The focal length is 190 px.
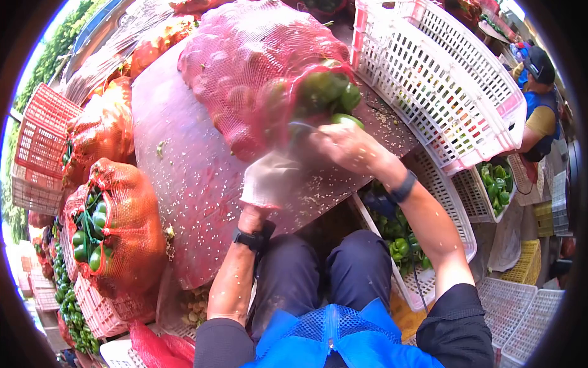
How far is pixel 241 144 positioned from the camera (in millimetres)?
386

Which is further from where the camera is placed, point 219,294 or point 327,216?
point 327,216

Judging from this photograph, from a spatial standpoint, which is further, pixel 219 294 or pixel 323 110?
pixel 323 110

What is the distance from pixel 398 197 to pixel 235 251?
0.31 meters

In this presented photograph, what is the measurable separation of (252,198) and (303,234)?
517 millimetres

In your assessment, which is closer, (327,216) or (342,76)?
(342,76)

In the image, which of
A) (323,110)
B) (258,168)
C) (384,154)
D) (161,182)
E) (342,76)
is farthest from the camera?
(161,182)

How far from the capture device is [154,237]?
0.36 meters

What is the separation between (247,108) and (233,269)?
0.31m

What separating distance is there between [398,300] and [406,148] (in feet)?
2.19

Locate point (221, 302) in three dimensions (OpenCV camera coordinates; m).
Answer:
(-0.135, 0.223, 0.289)

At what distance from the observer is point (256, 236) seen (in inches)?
13.33

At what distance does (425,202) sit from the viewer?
0.883 ft

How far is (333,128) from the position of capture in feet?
1.00

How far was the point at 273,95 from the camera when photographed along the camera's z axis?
12.24 inches

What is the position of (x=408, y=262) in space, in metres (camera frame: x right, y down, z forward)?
(0.490, 0.330, 0.650)

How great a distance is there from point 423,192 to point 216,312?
435 millimetres

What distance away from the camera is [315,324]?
0.28 metres

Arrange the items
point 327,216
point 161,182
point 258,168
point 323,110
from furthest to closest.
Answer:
point 327,216, point 161,182, point 323,110, point 258,168

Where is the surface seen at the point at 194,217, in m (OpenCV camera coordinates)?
(-0.291, 0.097, 0.500)

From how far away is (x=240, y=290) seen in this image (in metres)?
0.31

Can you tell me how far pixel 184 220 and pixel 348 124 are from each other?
1.692 ft

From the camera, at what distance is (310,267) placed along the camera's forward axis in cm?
38.8
